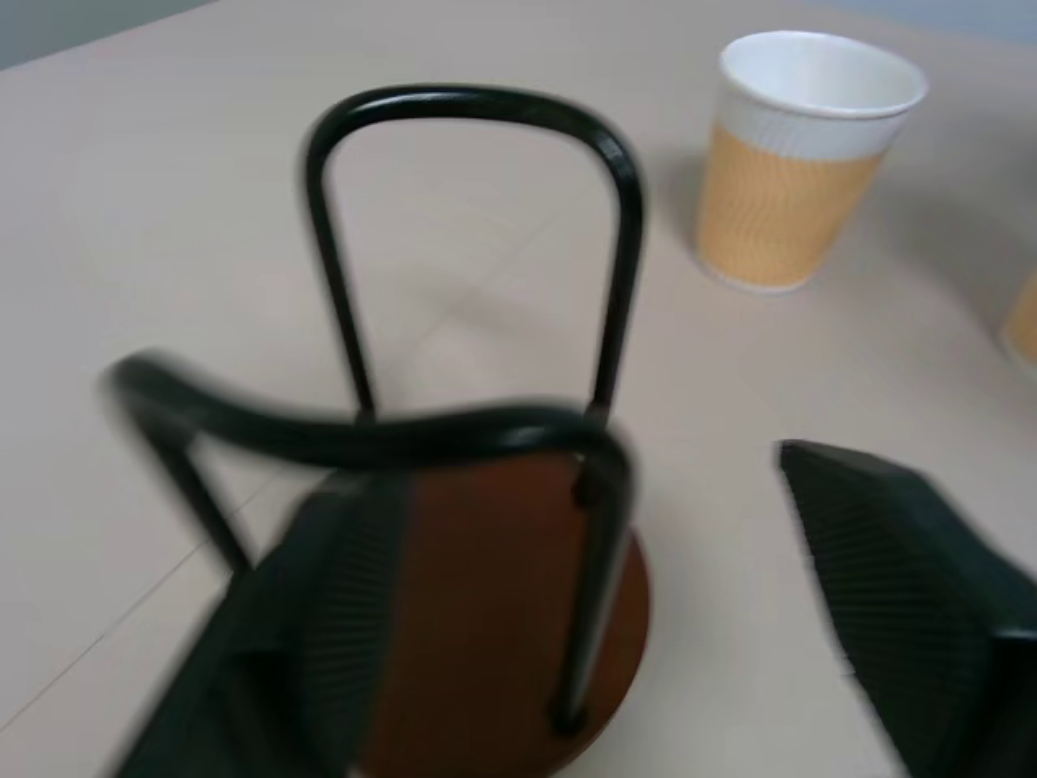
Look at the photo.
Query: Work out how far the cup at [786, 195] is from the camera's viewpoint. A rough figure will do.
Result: Roughly 24 centimetres.
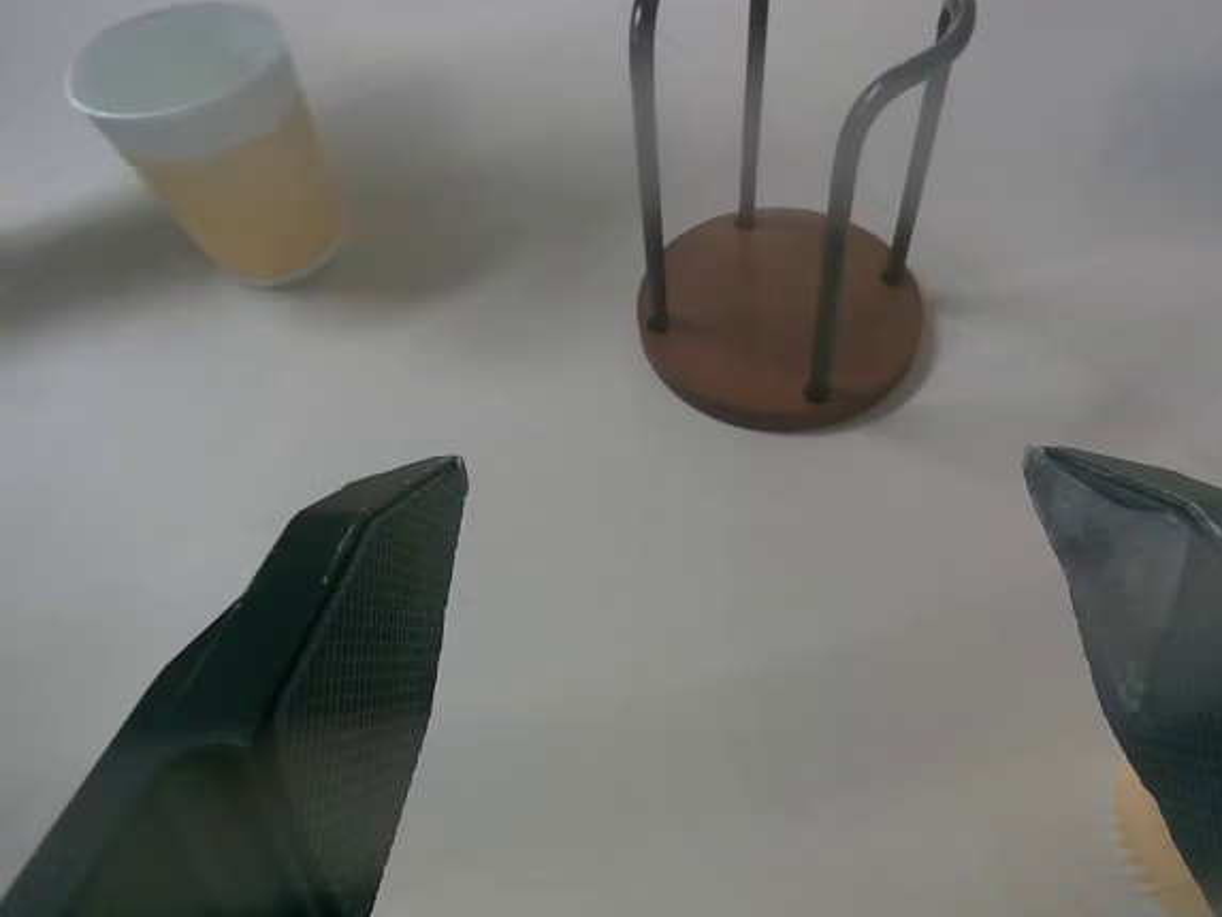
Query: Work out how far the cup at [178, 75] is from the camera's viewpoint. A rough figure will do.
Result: Roughly 31 centimetres.
